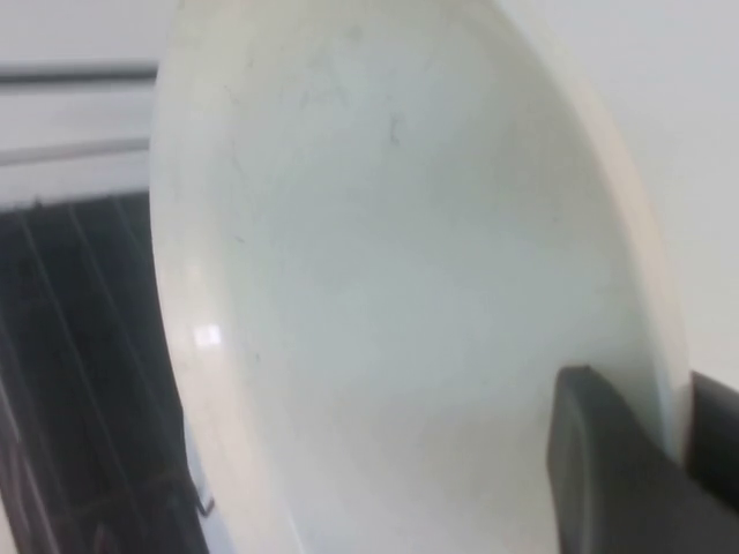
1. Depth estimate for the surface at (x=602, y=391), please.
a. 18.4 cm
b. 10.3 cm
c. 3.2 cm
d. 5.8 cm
b
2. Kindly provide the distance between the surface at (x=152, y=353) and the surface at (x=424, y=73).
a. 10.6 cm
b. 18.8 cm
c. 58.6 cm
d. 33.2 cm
d
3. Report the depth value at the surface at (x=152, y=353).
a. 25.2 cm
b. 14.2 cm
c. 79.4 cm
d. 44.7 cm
d
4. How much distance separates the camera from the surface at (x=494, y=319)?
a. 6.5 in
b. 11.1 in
a
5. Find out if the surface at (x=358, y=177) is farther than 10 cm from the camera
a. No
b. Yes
b
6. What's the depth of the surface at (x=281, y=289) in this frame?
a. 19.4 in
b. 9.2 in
b
